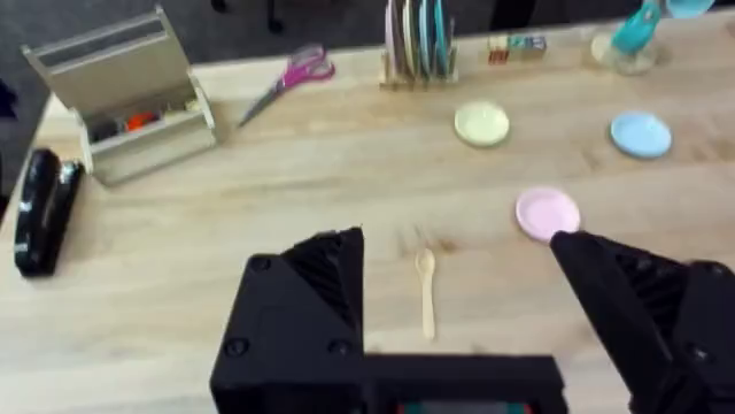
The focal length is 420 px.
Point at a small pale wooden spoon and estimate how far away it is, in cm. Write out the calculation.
Pixel: (425, 262)
Edge pixels: (424, 248), (424, 336)
Span in the image = 336 − 248 = 88 px
True span ≈ 10.9 cm
Depth = focal length × true span / span in the image = 420 × 10.9 / 88 = 52.0 cm
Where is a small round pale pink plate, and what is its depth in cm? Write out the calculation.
Pixel: (547, 212)
Edge pixels: (520, 223), (573, 201)
Span in the image = √((573 − 520)² + (223 − 201)²) = 57 px
True span ≈ 7.8 cm
Depth = focal length × true span / span in the image = 420 × 7.8 / 57 = 57.5 cm
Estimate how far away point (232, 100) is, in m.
0.692
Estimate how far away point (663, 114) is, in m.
0.627
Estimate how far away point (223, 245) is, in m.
0.558
